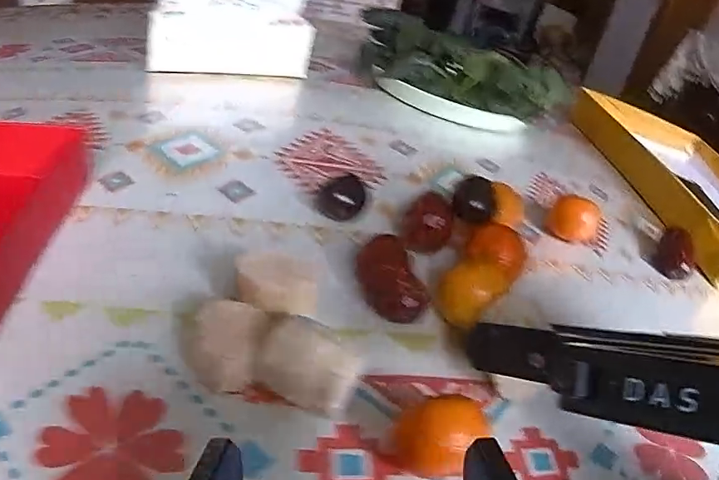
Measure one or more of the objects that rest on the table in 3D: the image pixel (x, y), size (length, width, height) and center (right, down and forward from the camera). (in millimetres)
- beige cylindrical food piece: [299, 359], [35, 20, 26], [-19, 47, 176] mm
- beige cylindrical food piece: [224, 338], [28, 27, 19], [-51, 38, 181] mm

